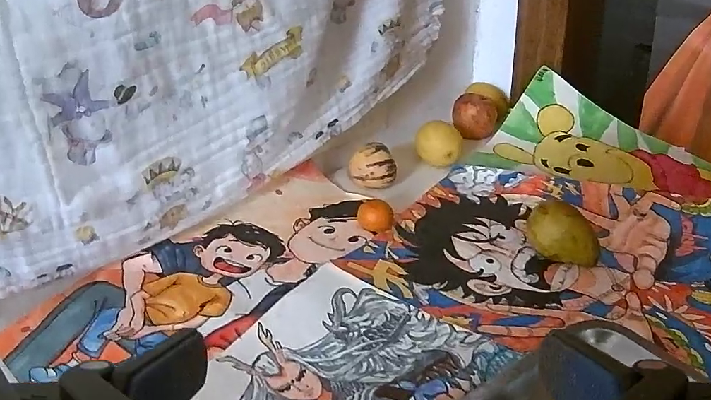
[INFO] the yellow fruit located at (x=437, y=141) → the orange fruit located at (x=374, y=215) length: 16.3 centimetres
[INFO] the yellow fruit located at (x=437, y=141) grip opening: 5.8 centimetres
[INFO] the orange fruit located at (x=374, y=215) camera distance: 50.1 centimetres
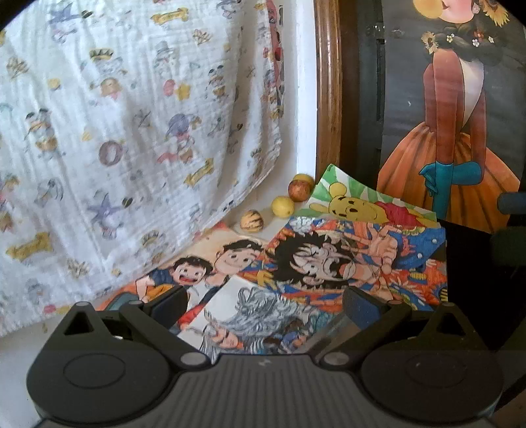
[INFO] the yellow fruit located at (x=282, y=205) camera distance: 59.7 centimetres
